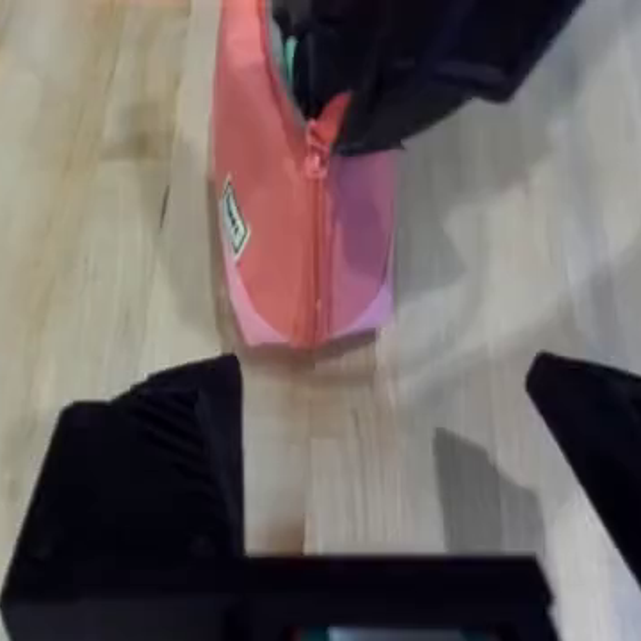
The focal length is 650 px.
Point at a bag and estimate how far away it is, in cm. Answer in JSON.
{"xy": [305, 196], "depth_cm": 26.0}
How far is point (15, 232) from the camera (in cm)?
38.7
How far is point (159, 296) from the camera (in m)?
0.36
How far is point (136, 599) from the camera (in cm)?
10.3
